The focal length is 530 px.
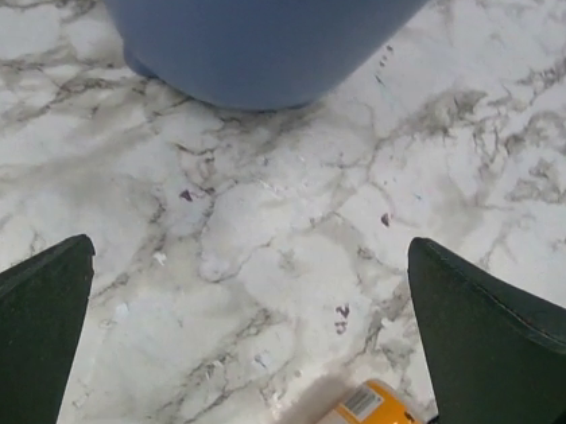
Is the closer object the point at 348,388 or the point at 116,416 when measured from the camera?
the point at 116,416

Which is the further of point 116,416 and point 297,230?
point 297,230

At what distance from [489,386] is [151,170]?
0.972 feet

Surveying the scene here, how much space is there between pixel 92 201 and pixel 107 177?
0.75 inches

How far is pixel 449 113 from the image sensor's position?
0.46m

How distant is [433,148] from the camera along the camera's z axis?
0.44 meters

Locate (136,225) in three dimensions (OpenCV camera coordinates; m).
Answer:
(-0.096, 0.009, 0.345)

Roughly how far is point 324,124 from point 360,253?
10.4cm

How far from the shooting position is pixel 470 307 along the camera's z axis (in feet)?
0.34

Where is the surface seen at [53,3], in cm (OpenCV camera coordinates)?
(-16.4, -14.9, 36.4)

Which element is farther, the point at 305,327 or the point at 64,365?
the point at 305,327

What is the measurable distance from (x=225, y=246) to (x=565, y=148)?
13.37 inches

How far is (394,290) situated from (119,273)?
19.6cm

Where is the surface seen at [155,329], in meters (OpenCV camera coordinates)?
(-0.080, 0.073, 0.333)

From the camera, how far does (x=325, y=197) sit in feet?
1.30

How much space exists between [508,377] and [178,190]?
296 mm

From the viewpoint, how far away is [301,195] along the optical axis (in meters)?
0.39

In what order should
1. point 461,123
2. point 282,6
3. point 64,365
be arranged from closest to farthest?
point 64,365 → point 282,6 → point 461,123

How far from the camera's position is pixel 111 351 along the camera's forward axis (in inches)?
12.64

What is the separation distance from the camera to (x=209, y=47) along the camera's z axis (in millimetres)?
285

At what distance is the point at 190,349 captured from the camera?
1.105 feet

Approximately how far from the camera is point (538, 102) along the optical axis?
0.50 meters

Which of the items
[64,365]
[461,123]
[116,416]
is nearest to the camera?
[64,365]
